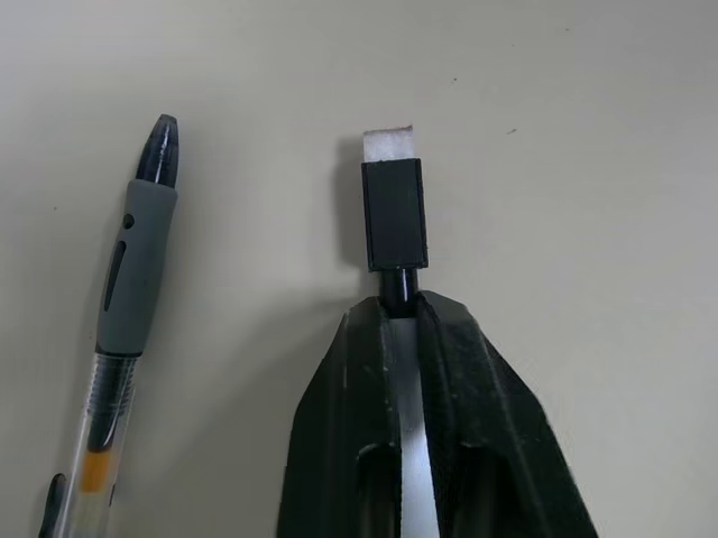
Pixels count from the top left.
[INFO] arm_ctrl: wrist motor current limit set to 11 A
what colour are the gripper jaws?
The jaws are black.
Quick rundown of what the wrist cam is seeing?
The gripper is pointing at a plain, light surface and has a slim tool with a pale, flat tip between its jaws. A pen with a clear barrel and a rubbery grip lies to the left, partly cut off by the frame. The rest of the surface is empty apart from a few tiny specks.
Quick one: depth of the point at (395, 224) (inches)?
3.7 inches
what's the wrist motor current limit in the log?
11 A
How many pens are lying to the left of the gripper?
There's one pen to the left of the gripper.
